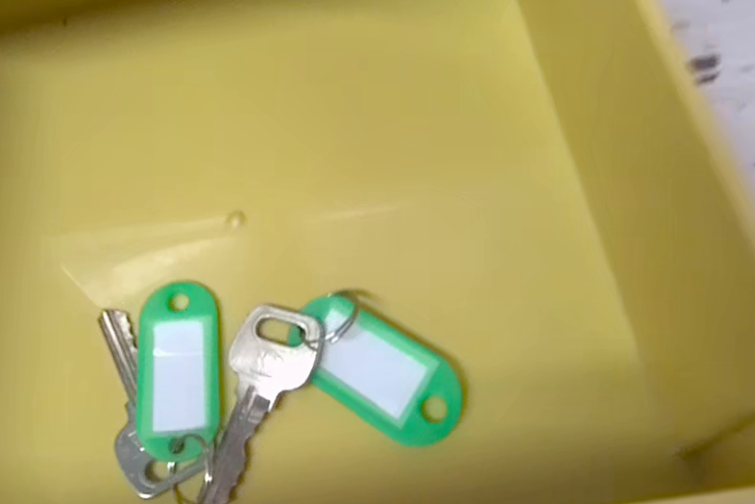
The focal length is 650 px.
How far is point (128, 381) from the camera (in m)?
0.176
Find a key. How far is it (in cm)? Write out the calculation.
Location: (271, 367)
Opposite edges: (204, 474), (298, 313)
Apparent span = √((298 − 204)² + (474 − 313)²) = 186 px
Physical span ≈ 4.6 cm
Depth = focal length × physical span ÷ apparent span = 650 × 4.6 ÷ 186 = 16.1 cm
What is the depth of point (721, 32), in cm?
19.1
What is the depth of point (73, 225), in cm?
20.1
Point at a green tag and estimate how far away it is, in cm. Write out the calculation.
Location: (182, 395)
Opposite edges: (178, 282), (178, 462)
Apparent span = 462 − 282 = 180 px
Physical span ≈ 4.7 cm
Depth = focal length × physical span ÷ apparent span = 650 × 4.7 ÷ 180 = 17.0 cm
